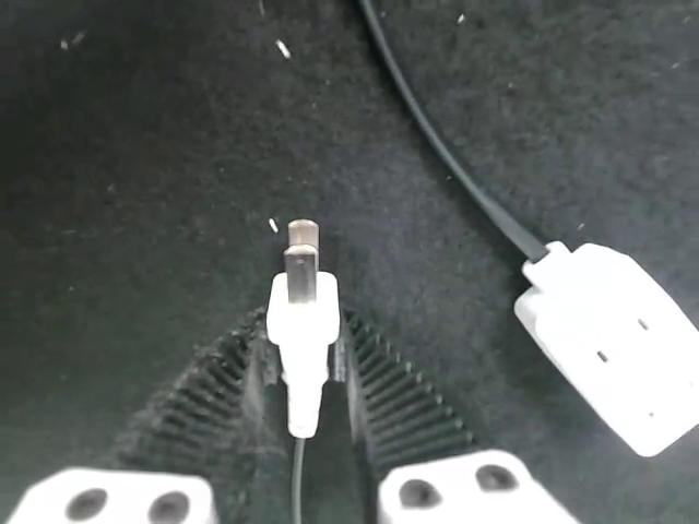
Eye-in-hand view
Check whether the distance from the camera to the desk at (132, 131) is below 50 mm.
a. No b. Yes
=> a
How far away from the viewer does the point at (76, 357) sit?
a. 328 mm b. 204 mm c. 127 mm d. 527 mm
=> c
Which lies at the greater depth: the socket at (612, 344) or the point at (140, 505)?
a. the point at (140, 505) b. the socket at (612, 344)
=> b
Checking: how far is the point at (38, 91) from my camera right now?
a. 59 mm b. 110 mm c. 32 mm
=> b
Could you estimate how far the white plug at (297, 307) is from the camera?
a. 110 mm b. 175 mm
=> a
